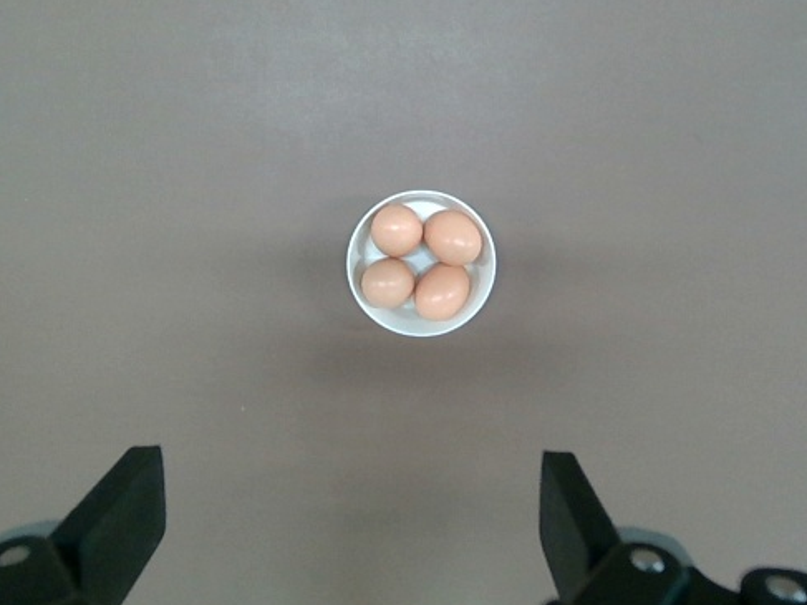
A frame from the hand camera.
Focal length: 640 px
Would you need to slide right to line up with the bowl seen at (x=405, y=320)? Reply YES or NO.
YES
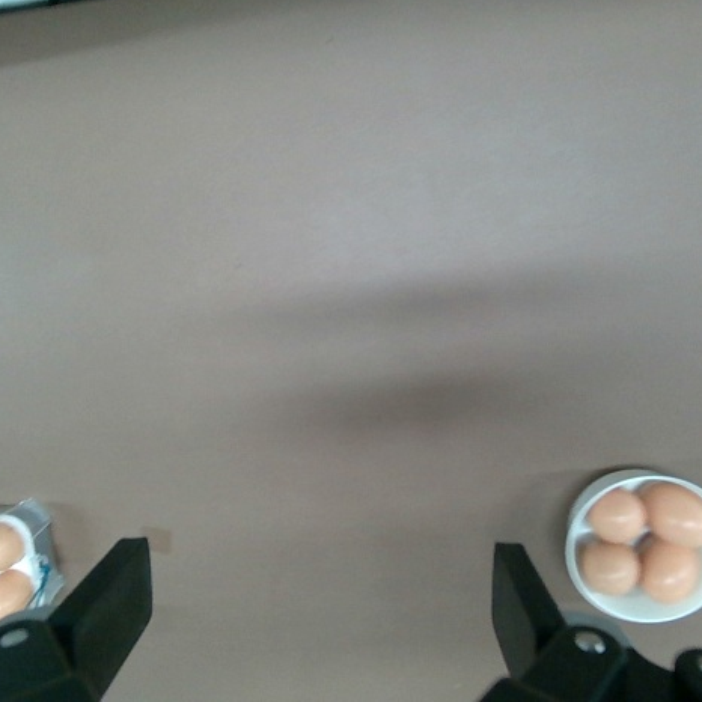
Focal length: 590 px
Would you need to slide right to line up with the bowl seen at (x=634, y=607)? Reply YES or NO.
YES
